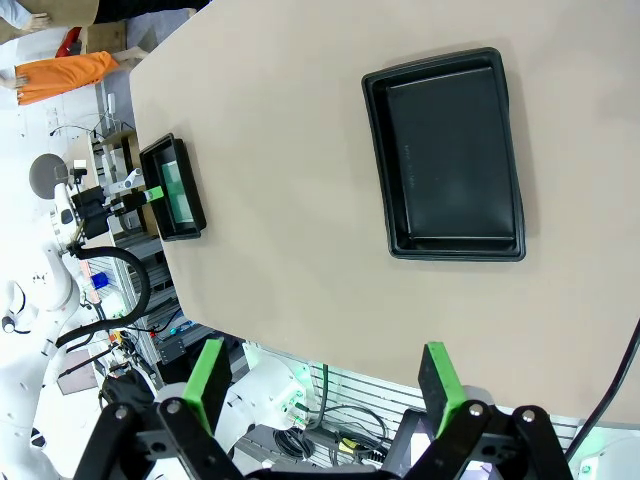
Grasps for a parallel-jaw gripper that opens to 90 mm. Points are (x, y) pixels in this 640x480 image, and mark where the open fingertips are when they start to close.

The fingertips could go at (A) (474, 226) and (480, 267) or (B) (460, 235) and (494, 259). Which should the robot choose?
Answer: A

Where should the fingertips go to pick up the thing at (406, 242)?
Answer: [[371, 159], [412, 146]]

